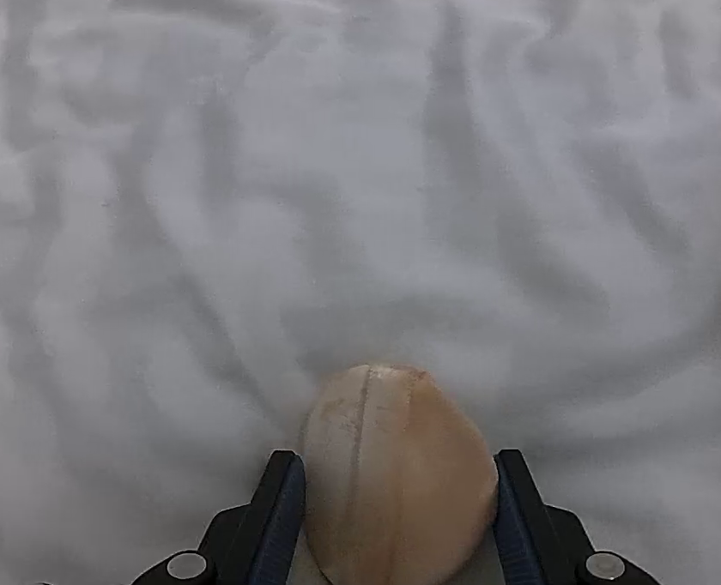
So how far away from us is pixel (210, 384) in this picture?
Approximately 0.112 meters.
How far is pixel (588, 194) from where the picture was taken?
Approximately 0.118 meters.
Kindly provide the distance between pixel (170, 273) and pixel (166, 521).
Approximately 0.057 meters.
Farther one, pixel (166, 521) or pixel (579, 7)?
Pixel (579, 7).
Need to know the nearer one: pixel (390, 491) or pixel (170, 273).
Pixel (390, 491).
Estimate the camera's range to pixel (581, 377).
Approximately 0.107 meters.
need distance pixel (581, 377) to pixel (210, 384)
Approximately 0.082 meters.
